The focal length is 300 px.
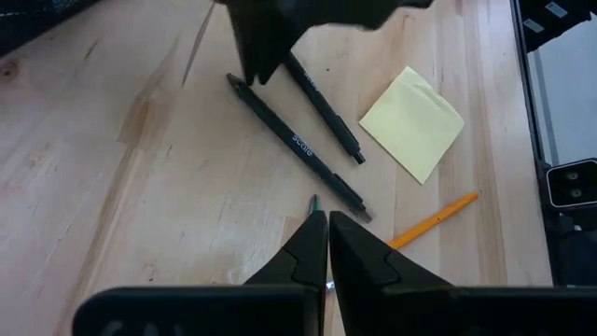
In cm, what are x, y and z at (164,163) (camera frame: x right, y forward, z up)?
(-8.2, 18.1, 0.5)

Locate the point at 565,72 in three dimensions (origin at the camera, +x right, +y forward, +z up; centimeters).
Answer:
(204.0, 230.3, 76.3)

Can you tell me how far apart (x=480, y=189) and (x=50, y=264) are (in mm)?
327

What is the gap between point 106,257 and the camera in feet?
0.512

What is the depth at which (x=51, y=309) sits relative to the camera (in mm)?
141

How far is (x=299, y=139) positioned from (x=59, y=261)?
0.154m

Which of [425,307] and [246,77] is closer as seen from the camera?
[425,307]

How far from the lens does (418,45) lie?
12.38 inches

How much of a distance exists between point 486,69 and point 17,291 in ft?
1.463

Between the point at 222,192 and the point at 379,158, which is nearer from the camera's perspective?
the point at 222,192

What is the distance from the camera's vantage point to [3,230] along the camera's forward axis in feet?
0.470

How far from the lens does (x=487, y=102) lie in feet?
1.094

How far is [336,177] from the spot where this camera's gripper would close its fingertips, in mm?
113

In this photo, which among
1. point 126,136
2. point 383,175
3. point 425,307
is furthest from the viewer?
point 383,175

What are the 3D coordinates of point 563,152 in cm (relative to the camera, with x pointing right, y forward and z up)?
(185.9, 211.2, 13.2)

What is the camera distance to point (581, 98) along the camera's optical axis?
2155 mm

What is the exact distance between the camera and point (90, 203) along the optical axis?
160 mm

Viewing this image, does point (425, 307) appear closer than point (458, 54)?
Yes

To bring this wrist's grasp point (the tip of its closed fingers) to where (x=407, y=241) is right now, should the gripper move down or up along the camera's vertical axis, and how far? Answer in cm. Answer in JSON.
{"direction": "down", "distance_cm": 3.5}

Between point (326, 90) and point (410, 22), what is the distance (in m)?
0.154

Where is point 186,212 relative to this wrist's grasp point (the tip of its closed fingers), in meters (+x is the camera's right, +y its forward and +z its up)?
(-0.078, 0.068, -0.005)

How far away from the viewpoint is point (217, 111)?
20.5cm

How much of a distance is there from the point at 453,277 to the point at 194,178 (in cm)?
21.3

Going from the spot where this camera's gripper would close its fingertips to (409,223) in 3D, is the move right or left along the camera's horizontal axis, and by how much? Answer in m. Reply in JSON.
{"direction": "right", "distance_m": 0.077}

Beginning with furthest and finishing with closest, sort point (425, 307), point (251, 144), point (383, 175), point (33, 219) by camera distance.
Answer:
1. point (383, 175)
2. point (251, 144)
3. point (33, 219)
4. point (425, 307)

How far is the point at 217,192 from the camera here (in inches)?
7.43

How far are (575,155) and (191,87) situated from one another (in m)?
2.697
